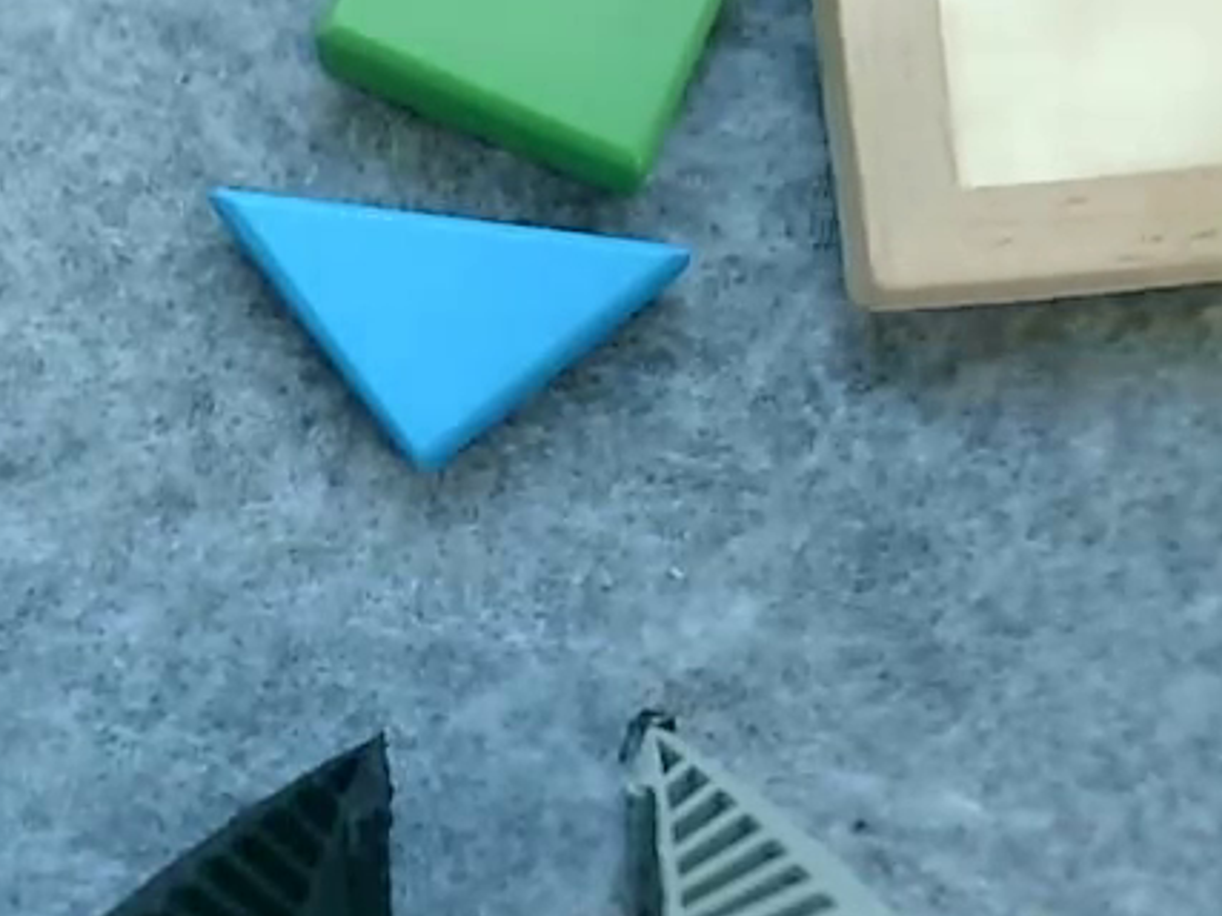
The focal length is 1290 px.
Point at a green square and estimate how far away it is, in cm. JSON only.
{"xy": [545, 15], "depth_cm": 12.2}
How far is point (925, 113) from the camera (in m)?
0.123
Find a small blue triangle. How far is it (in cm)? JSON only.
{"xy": [445, 301], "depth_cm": 12.2}
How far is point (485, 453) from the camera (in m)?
0.129
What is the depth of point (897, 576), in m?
0.128
